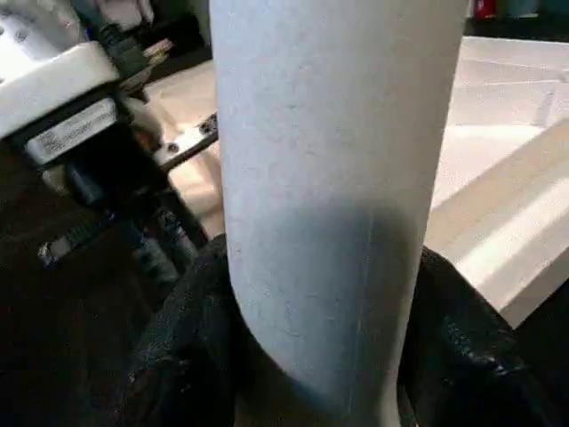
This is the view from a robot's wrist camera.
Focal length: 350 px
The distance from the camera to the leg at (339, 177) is 6 cm.
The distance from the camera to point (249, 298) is 7 cm.
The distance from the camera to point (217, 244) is 9 cm.
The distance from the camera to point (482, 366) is 6 cm.
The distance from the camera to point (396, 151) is 6 cm.
